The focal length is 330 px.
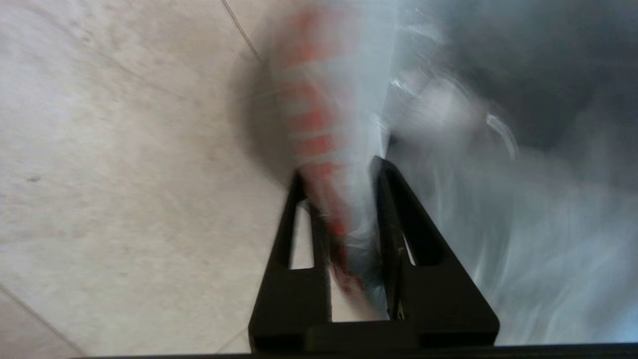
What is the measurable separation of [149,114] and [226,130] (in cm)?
8.0

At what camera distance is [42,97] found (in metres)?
0.300

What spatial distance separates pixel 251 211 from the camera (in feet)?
1.287

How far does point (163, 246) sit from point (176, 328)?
0.097 meters

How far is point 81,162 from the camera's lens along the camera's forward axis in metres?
0.317

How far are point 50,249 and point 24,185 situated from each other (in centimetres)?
6.3

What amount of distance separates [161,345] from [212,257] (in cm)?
10.9

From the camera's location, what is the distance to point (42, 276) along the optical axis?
307 mm

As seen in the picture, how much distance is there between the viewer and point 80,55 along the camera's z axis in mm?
310

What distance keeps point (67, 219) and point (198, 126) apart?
0.510ft

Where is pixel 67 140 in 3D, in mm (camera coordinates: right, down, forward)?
(-243, -45, 311)

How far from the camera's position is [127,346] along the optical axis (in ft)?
1.131

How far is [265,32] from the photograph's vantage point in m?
0.379

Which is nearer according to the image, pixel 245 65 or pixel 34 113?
pixel 34 113

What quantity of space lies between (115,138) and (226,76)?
13.3 centimetres

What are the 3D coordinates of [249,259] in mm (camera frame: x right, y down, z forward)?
(-85, 88, 395)

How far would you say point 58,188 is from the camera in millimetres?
309

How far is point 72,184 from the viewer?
31.4 centimetres

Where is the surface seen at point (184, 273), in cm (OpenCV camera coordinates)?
(-15.1, 9.8, 36.4)
